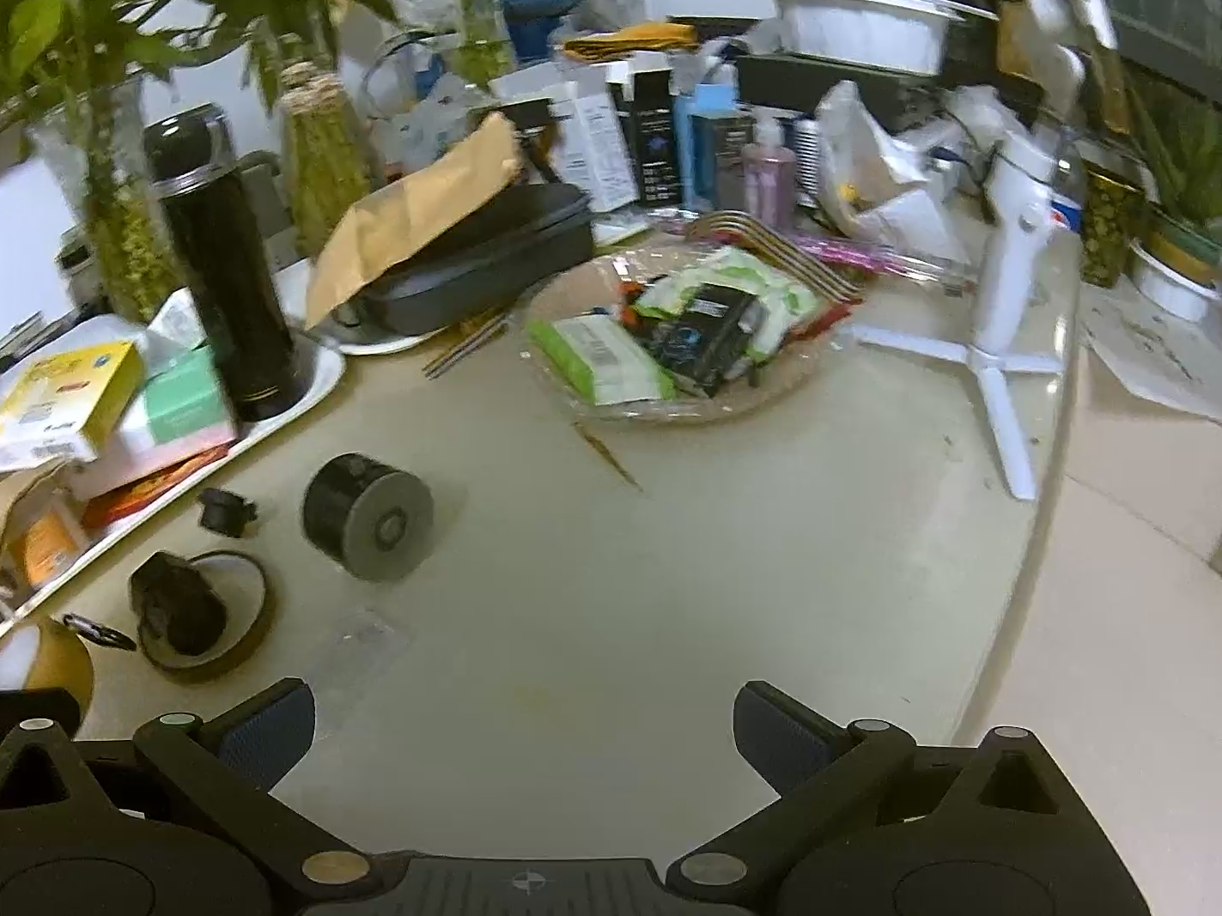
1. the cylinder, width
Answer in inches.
Approx. 2.8 inches.
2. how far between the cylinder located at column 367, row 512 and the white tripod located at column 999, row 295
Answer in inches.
Approx. 16.2 inches.
